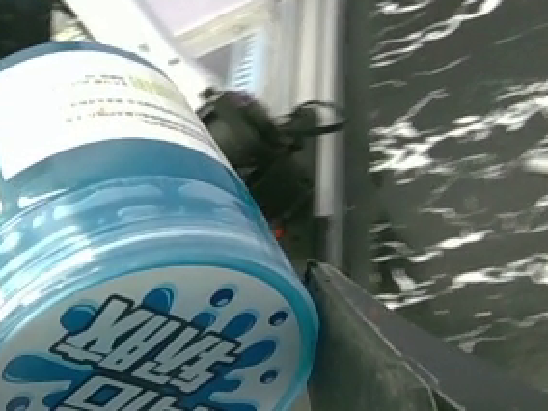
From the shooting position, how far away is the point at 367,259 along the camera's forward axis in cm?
64.3

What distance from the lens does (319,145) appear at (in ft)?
2.379

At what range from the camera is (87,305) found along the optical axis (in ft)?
0.352

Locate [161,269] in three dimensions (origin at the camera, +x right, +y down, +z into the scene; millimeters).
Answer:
(-16, 9, 109)

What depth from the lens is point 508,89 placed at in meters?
0.656

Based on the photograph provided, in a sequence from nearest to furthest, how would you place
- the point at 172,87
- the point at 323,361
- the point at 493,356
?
the point at 323,361
the point at 172,87
the point at 493,356

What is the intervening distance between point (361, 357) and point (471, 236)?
20.18 inches

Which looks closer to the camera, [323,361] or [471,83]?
[323,361]

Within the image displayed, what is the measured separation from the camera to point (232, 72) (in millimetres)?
870

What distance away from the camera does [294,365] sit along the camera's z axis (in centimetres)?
13.6

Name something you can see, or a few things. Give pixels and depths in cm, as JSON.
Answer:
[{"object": "jar", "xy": [118, 284], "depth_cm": 10.7}]

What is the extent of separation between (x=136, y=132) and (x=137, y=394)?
0.044 m

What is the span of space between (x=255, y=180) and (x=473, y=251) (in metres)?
0.175

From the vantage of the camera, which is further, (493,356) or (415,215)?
(415,215)

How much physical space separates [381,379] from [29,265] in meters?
0.052

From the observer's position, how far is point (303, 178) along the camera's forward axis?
2.226ft

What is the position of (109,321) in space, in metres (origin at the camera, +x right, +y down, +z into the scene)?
(-0.025, 0.017, 0.111)

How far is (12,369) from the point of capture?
109mm
